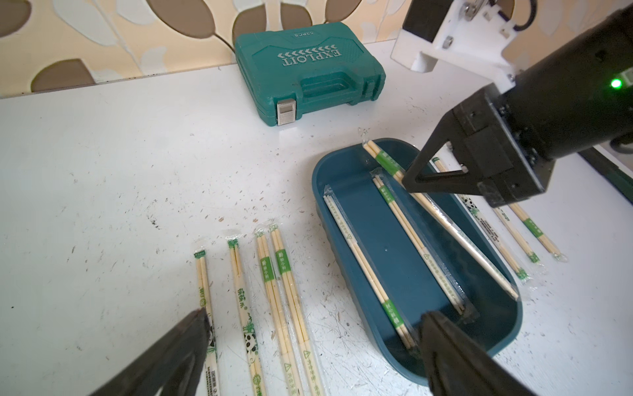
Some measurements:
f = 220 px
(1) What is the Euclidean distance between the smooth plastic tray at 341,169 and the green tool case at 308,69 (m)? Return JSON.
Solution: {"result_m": 0.192}
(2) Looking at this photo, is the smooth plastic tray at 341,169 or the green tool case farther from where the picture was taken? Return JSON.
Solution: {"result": "green tool case"}
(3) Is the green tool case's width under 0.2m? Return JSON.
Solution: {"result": false}
